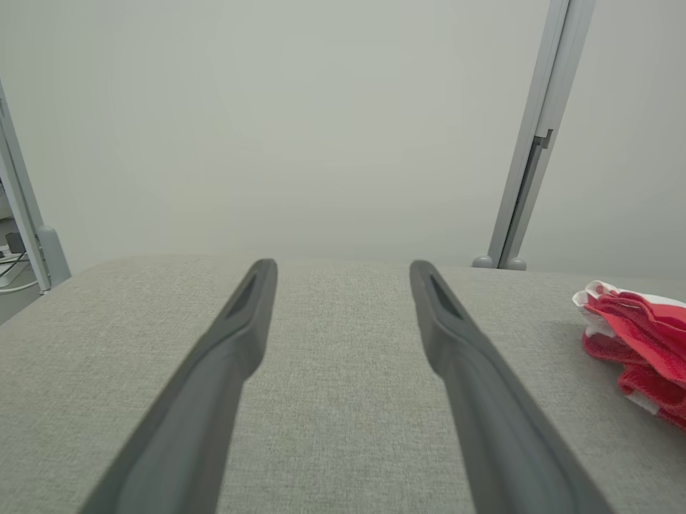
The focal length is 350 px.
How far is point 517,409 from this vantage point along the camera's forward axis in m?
0.061

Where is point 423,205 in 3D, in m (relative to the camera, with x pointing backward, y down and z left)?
(-0.678, -0.100, -0.159)

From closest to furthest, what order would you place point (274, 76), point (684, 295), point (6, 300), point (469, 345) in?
1. point (469, 345)
2. point (684, 295)
3. point (274, 76)
4. point (6, 300)

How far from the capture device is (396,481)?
19.5cm

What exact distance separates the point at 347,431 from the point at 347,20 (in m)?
0.586

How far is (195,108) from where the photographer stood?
627mm

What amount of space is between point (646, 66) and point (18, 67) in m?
1.094

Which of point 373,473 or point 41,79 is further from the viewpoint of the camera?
point 41,79

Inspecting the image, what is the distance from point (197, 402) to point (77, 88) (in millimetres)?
798

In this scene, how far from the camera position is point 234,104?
2.030ft

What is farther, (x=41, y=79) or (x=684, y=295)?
(x=41, y=79)

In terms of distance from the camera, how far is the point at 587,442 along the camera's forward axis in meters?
0.213

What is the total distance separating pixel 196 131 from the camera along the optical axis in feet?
2.122

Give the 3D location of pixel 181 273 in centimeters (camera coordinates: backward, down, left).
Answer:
(-40.6, 1.9, 18.4)

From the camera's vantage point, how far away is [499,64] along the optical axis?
55.3cm

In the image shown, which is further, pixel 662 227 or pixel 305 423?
pixel 662 227

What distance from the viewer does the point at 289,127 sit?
2.066 ft

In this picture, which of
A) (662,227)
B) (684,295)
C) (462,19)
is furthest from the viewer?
(662,227)

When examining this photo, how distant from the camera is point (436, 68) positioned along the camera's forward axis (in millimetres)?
564

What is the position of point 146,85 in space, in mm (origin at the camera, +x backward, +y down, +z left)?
(-614, -305, 347)

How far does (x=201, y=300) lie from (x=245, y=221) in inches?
15.61

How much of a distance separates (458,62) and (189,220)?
0.591 m

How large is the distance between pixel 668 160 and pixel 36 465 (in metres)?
0.918
